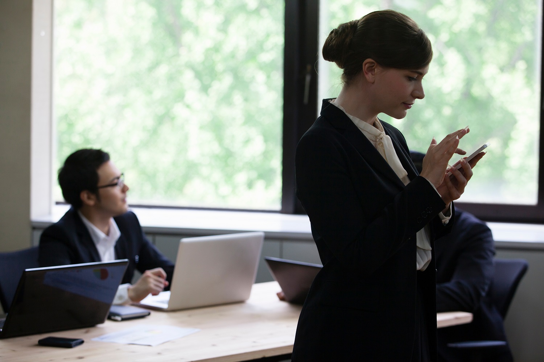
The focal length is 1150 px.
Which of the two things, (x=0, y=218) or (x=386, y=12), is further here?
(x=0, y=218)

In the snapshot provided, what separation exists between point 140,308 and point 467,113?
3.25 metres

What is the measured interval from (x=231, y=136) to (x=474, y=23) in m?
1.87

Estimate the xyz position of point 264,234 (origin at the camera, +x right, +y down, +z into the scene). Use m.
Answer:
(-0.04, 0.30, 6.53)

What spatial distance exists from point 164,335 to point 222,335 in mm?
192

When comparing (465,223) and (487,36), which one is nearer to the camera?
(465,223)

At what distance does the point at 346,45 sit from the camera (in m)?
2.54

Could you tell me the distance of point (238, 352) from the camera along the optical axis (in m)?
3.41

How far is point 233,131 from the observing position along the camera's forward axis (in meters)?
7.87

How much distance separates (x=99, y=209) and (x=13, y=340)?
5.23 ft

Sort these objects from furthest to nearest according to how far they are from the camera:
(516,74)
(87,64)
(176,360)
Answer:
(87,64), (516,74), (176,360)

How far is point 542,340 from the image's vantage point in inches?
236

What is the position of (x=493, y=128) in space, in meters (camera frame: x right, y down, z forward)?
(1.35, -0.32, 7.03)

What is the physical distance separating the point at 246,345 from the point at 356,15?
419 cm

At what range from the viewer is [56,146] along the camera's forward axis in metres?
8.43

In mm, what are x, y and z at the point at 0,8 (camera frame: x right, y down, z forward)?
(-1715, -1090, 7234)

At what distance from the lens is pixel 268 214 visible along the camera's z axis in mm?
7832

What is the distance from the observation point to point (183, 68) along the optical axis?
312 inches

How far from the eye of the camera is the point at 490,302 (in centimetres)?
525

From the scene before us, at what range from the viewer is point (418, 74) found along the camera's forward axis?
2471mm

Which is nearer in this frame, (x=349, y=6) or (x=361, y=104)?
(x=361, y=104)

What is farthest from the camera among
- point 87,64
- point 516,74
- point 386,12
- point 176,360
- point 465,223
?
point 87,64

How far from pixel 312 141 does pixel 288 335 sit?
1530 mm
